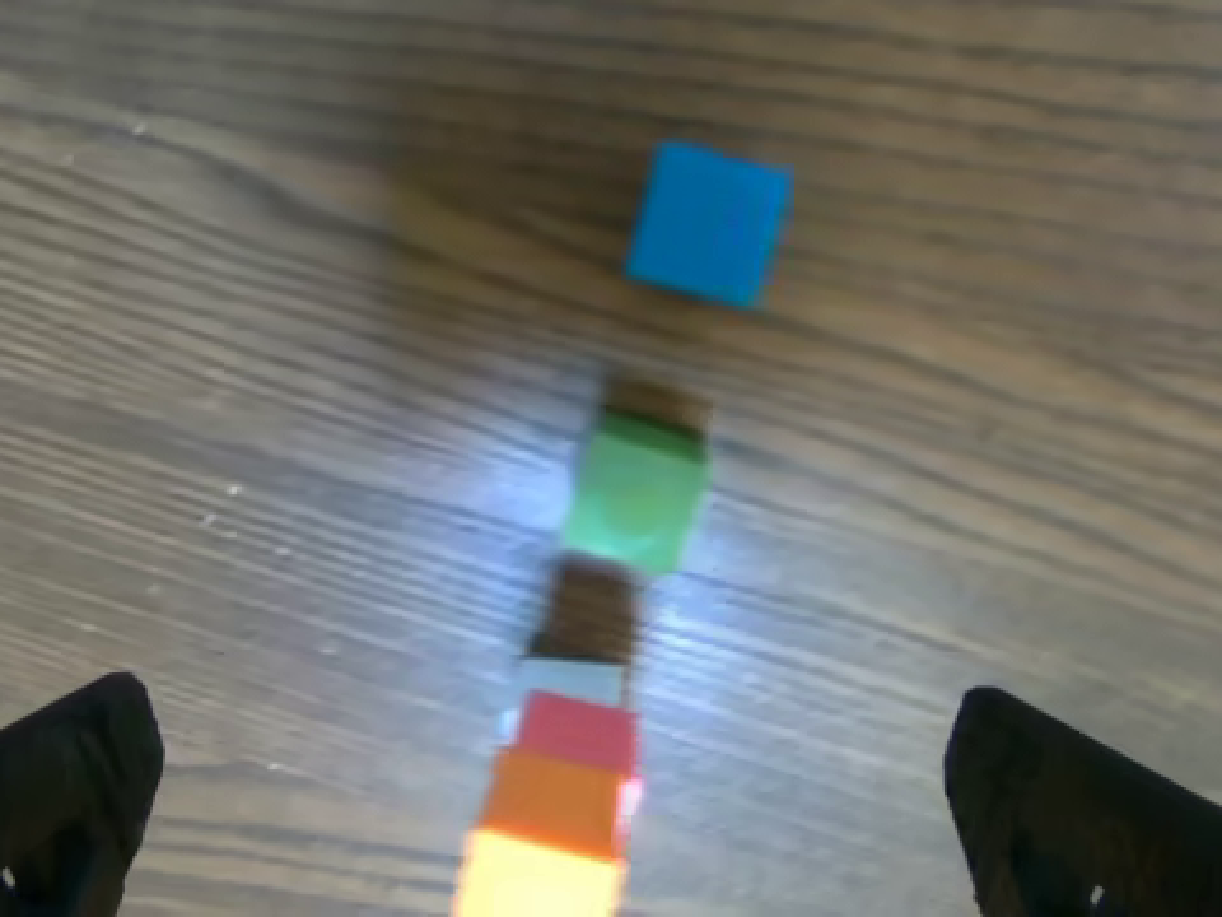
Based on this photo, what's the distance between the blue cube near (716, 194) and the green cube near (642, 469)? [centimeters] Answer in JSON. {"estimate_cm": 6}
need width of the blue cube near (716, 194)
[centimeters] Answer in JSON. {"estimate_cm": 3}
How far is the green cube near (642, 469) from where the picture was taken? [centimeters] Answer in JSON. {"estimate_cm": 17}
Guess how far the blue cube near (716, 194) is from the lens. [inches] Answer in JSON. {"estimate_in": 6}
